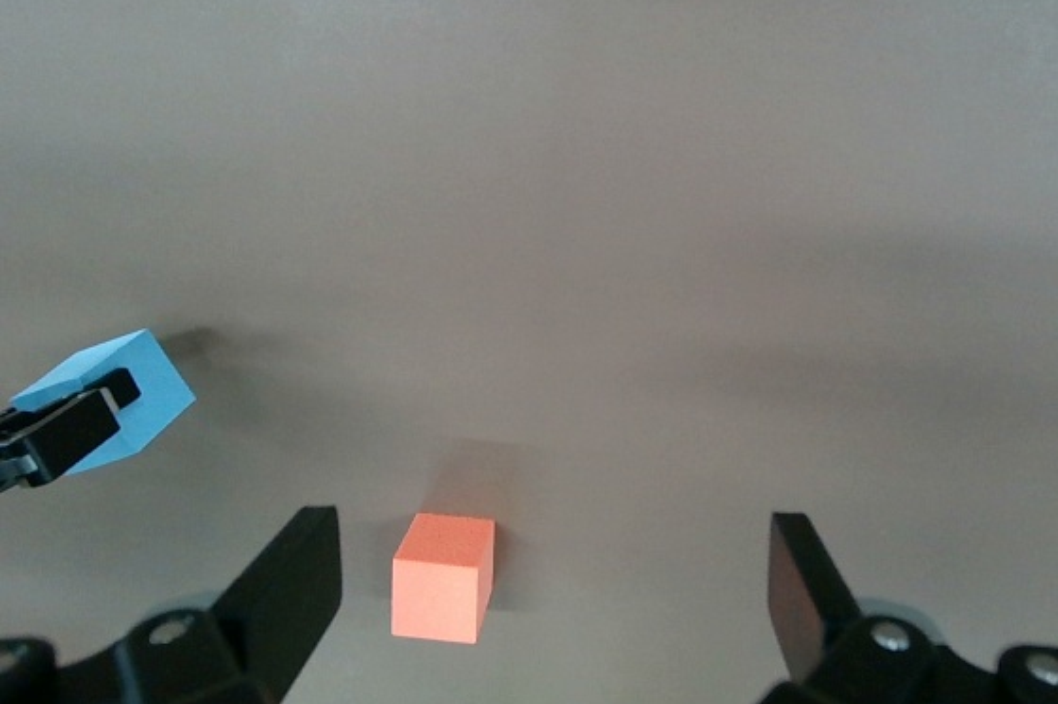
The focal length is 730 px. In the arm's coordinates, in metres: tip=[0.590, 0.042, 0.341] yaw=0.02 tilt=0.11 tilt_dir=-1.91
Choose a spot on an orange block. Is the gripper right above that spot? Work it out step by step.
Orange block: pixel (446, 578)
Spot straight below the gripper: (608, 237)
Offset right in the picture ≈ -0.113 m
Offset up in the picture ≈ -0.231 m
Picture right, in the arm's axes = (cos(yaw), sin(yaw)) = (cos(0.02), sin(0.02)) = (1.000, 0.020)
Picture up, in the arm's axes = (-sin(yaw), cos(yaw)) = (-0.020, 1.000)
Move = offset right × picture right + offset up × picture up = -0.113 × (1.000, 0.020) + (-0.231) × (-0.020, 1.000) = (-0.108, -0.233) m
Goal = tip + move = (0.590, 0.042) + (-0.108, -0.233) = (0.482, -0.191) m
Distance to move = √((-0.108)² + (-0.233)²) = 0.257 m
Lined up (within 0.02 m)? 0.257 ≥ 0.02, so no
